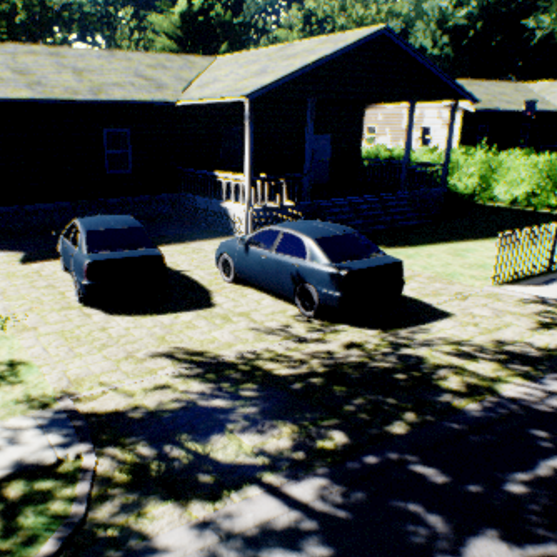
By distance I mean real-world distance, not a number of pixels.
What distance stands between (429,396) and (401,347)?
1733mm

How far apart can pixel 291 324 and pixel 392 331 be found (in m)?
1.91

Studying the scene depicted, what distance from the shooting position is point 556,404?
7.73 m

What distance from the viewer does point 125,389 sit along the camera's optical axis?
25.0 feet

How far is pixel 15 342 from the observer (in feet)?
29.9

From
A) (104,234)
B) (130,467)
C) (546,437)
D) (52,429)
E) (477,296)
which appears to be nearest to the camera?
(130,467)

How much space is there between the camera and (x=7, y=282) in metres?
12.7

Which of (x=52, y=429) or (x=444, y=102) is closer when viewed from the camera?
(x=52, y=429)

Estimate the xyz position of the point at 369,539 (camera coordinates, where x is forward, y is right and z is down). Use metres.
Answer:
(4.97, 0.84, 2.46)

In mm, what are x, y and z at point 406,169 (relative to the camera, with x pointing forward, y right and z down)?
(22014, 4892, -4222)

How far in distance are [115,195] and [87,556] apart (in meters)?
17.0

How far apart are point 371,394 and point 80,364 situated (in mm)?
4597

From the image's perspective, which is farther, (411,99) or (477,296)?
(411,99)

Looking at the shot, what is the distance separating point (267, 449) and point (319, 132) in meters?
21.0

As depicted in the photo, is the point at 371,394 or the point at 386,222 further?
the point at 386,222

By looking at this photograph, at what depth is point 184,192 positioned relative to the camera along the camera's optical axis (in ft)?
69.9

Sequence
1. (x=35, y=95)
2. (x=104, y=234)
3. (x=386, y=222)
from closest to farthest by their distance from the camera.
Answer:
(x=104, y=234) < (x=35, y=95) < (x=386, y=222)

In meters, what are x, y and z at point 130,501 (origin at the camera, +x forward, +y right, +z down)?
(5.24, -1.53, 2.31)

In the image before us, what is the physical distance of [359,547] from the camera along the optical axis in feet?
15.9

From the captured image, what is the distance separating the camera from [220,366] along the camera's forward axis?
8507 millimetres

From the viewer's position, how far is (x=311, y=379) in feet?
26.4

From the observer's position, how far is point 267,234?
11.9m

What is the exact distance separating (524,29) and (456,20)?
927cm
